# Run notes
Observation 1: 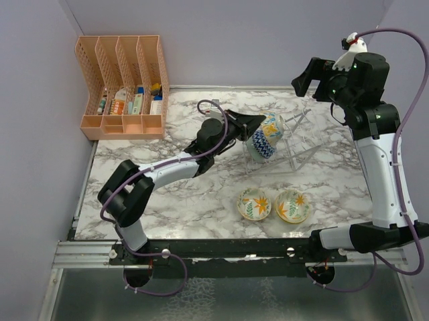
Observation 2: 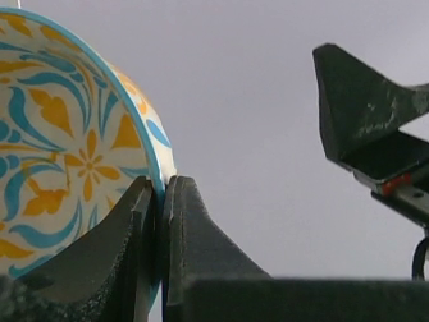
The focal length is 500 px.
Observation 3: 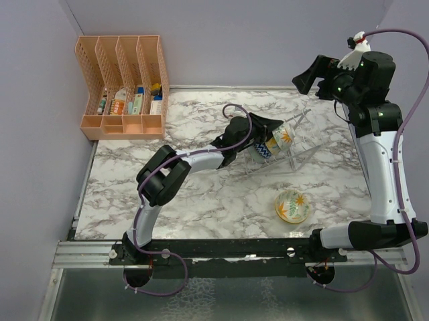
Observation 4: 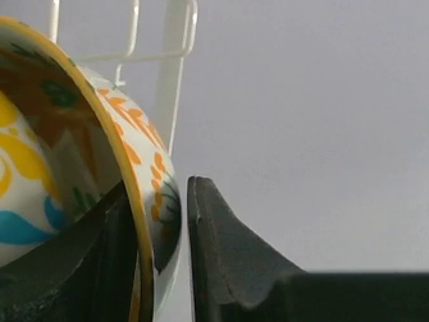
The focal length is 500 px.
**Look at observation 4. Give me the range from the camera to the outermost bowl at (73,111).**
about 13.7 cm

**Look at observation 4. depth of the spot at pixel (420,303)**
about 3.5 cm

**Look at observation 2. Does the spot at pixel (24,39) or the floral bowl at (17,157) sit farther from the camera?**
the floral bowl at (17,157)

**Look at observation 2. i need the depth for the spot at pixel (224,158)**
about 64.7 cm

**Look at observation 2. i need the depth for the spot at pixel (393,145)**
about 33.1 cm

